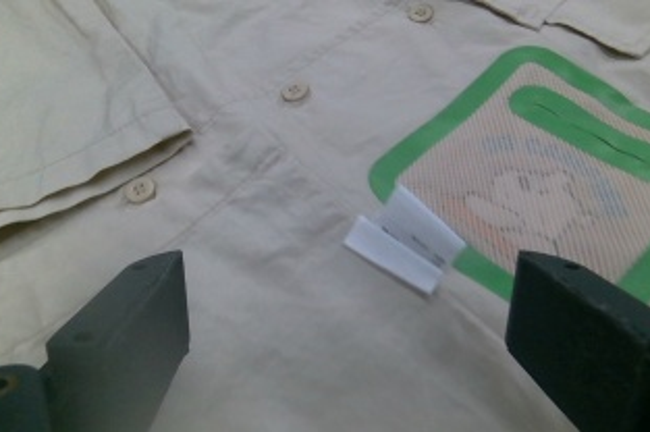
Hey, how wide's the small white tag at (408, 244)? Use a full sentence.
A gripper closing on the small white tag at (408, 244) needs an opening of about 2.5 cm.
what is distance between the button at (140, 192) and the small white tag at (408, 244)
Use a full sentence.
A string stretched from the button at (140, 192) to the small white tag at (408, 244) would measure 9.5 cm.
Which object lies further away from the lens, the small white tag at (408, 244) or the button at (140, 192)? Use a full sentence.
Between the small white tag at (408, 244) and the button at (140, 192), the one lying at greater depth is the button.
